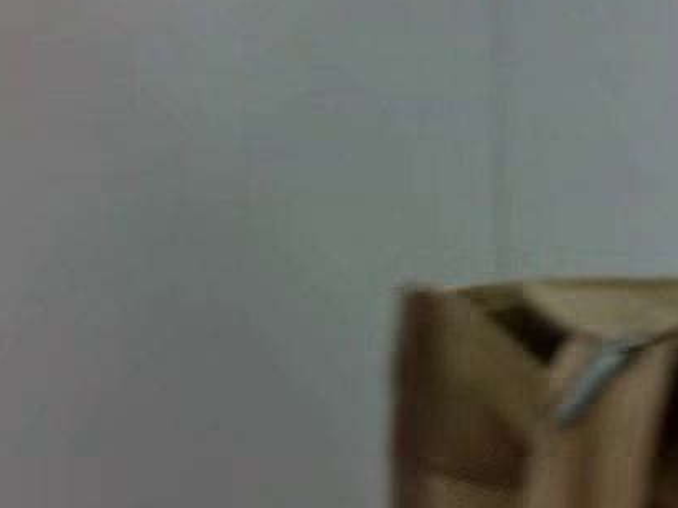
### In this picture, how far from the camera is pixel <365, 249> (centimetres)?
60.3 centimetres.

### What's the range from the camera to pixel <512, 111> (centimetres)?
67.5 centimetres.

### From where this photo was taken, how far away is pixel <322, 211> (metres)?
0.582 metres.

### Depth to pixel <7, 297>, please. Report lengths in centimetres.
46.8 centimetres.

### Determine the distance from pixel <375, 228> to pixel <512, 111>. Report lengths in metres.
0.141 metres.

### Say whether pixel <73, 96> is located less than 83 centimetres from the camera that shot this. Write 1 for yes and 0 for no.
1

